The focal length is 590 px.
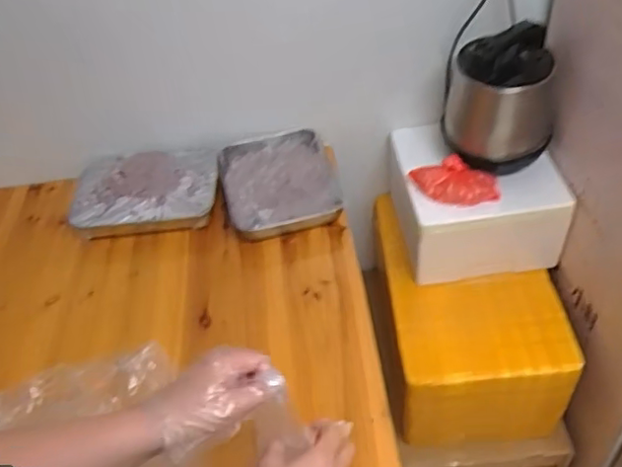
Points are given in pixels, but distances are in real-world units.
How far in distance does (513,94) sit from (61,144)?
0.879 m

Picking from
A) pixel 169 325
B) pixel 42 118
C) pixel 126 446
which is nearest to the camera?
pixel 126 446

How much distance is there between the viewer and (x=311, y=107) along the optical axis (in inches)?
48.18

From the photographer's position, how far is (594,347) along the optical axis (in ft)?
3.465

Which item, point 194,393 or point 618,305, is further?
point 618,305

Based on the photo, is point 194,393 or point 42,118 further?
point 42,118

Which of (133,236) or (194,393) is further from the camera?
(133,236)

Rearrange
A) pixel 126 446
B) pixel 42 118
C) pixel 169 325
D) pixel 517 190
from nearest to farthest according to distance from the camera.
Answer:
pixel 126 446 → pixel 169 325 → pixel 517 190 → pixel 42 118

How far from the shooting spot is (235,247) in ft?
3.389

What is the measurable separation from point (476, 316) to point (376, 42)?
21.94 inches

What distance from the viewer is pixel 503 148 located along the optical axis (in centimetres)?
99.1

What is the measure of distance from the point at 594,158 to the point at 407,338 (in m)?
0.446

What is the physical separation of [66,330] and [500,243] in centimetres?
75.8

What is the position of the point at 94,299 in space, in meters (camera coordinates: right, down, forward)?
(-0.354, 0.108, 0.978)

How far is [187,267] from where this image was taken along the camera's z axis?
101.5 cm

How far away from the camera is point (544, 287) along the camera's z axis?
1113mm

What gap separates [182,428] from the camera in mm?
520

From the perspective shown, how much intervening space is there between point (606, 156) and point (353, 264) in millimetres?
456

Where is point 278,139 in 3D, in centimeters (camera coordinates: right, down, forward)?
(-6.5, -18.8, 118.5)

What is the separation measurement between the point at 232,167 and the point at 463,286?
0.495 m

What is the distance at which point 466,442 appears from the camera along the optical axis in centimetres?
113.9

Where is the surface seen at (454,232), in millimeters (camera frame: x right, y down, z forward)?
(253, -2, 1035)

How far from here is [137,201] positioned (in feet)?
3.367
